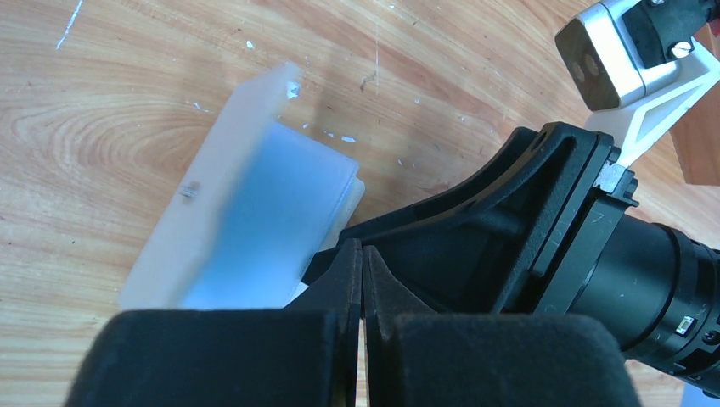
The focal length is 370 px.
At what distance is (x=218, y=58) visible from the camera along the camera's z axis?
174mm

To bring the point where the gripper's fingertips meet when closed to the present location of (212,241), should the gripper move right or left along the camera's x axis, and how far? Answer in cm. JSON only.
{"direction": "left", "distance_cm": 7.2}

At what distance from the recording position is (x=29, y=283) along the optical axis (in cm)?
15.0

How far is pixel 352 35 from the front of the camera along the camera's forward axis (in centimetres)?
20.6

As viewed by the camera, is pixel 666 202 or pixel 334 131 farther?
pixel 666 202

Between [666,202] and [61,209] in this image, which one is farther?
[666,202]

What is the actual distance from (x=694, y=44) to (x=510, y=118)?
0.145 m

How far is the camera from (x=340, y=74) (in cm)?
20.5

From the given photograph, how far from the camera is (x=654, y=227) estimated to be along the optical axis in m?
0.146

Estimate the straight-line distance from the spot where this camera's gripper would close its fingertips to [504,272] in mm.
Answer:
54

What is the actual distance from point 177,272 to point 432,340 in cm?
16.2

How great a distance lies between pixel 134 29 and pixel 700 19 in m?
0.219

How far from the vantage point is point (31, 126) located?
14.5 cm

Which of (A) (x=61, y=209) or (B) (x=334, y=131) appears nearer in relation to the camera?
(A) (x=61, y=209)

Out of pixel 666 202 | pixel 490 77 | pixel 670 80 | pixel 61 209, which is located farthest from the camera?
pixel 666 202

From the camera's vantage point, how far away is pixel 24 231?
0.484ft

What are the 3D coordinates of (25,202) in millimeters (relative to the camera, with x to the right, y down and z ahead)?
(-138, -2, 147)

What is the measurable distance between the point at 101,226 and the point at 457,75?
8.63 inches

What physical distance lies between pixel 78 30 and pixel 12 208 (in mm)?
77

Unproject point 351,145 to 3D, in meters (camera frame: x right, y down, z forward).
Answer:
(-0.009, -0.036, 0.213)

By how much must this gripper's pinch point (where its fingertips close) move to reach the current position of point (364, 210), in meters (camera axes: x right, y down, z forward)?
(0.000, -0.016, 0.074)

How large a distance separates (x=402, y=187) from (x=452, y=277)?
0.099 m

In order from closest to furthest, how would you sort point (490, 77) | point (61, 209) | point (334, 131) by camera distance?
point (61, 209), point (334, 131), point (490, 77)

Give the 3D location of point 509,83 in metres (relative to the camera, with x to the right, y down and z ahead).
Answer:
(0.105, -0.091, 0.269)

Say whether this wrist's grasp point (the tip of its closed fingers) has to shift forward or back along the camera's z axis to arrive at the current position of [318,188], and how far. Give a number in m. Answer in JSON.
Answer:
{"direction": "forward", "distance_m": 0.052}

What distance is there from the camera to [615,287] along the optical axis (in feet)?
0.436

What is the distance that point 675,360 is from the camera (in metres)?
0.139
